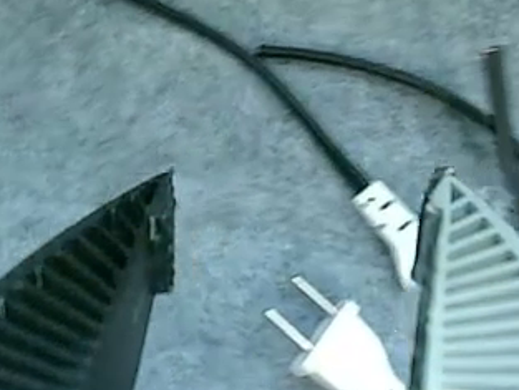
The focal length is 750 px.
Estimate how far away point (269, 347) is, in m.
0.223
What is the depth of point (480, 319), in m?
0.095
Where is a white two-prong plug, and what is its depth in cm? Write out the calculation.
Pixel: (342, 351)
Opposite edges: (316, 381), (381, 344)
Size in pixels = sqrt((381 - 316)**2 + (381 - 344)**2) = 75 px
Real size ~ 2.2 cm
Depth = focal length * real size / size in pixels = 750 * 2.2 / 75 = 22.0 cm
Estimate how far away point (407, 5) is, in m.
0.214
